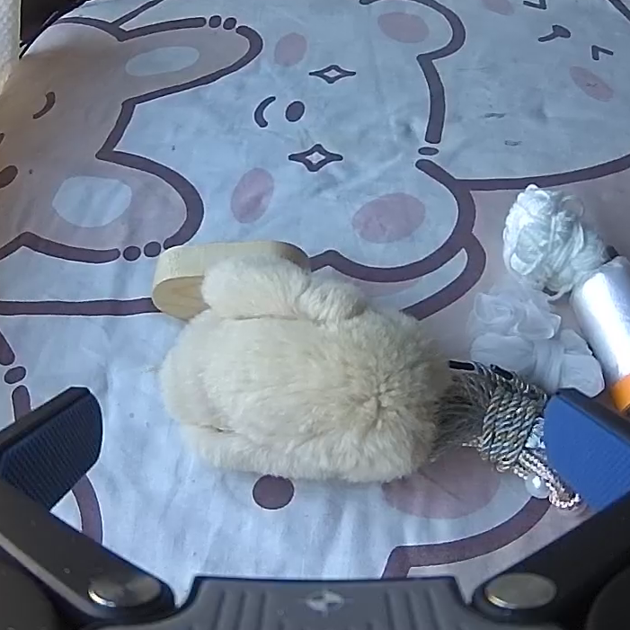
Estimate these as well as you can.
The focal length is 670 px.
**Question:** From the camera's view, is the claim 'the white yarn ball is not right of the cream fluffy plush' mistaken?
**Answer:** yes

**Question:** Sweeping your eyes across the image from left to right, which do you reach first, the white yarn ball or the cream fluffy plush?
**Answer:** the cream fluffy plush

